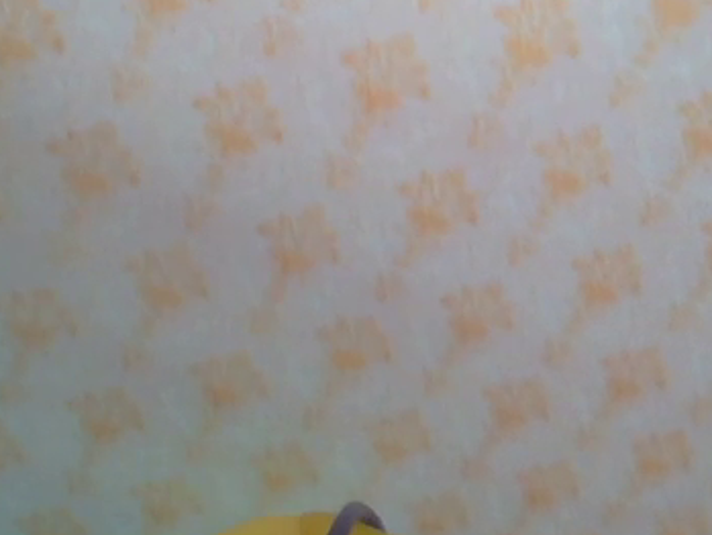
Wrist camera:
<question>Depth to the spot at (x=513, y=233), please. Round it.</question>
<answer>56 cm</answer>
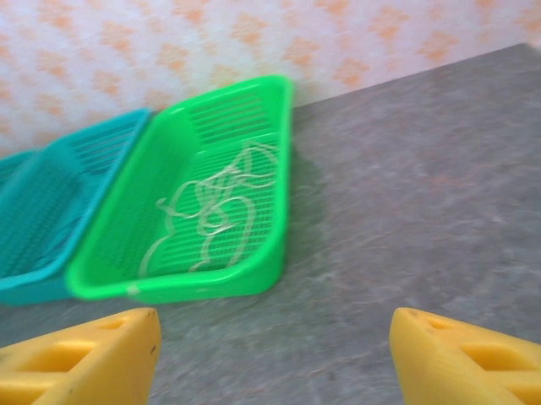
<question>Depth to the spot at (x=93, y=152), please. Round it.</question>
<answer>66 cm</answer>
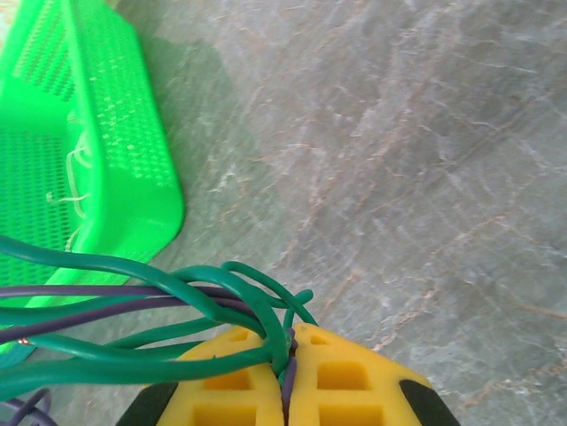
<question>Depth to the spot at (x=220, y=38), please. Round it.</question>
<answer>32 cm</answer>
